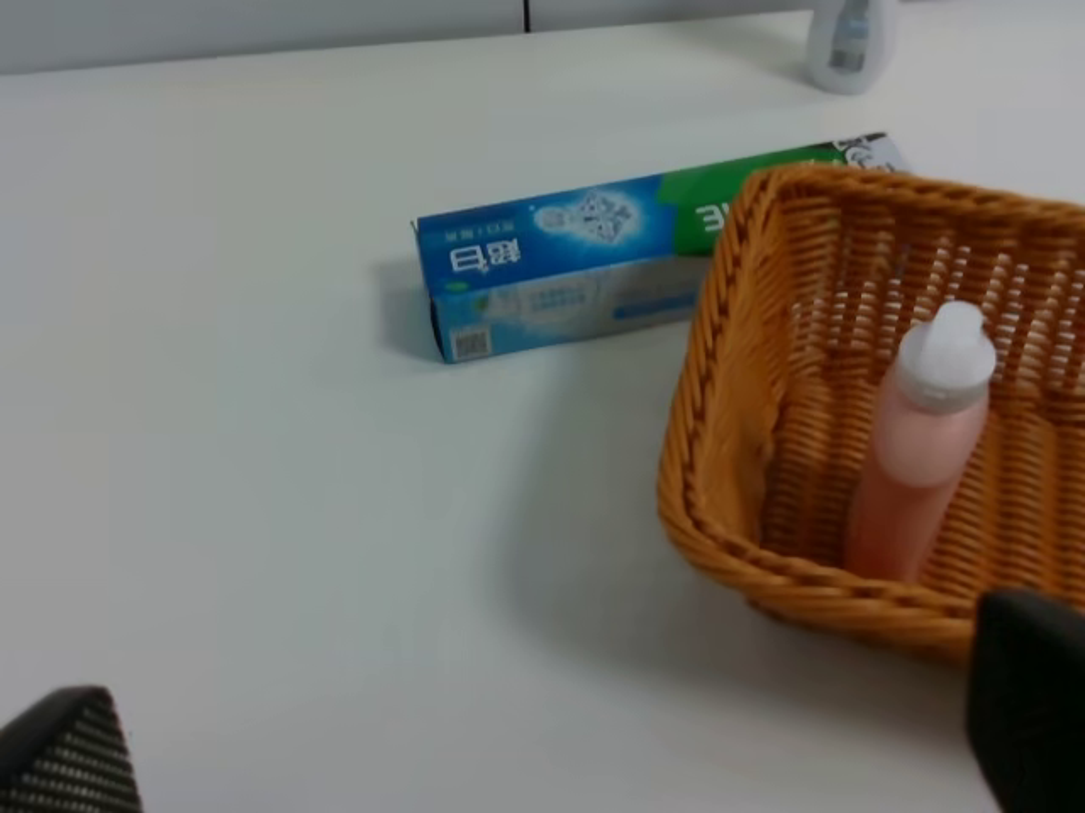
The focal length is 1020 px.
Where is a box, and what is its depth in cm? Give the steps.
Location: (594, 261)
Endpoints: (655, 174), (681, 317)
Span in pixels = √((681 − 655)² + (317 − 174)²) = 145 px
Actual span ≈ 6.9 cm
Depth = focal length × actual span ÷ span in pixels = 1020 × 6.9 ÷ 145 = 48.5 cm
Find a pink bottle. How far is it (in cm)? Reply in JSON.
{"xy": [933, 397], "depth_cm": 32.9}
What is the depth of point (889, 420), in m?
0.341
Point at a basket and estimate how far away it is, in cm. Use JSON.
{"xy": [838, 258], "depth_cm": 41.1}
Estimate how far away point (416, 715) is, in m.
0.365
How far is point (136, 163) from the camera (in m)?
0.564
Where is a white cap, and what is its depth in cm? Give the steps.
Location: (946, 356)
Endpoints: (906, 393), (984, 334)
Span in pixels = √((984 − 906)² + (393 − 334)²) = 98 px
Actual span ≈ 3.0 cm
Depth = focal length × actual span ÷ span in pixels = 1020 × 3.0 ÷ 98 = 31.2 cm
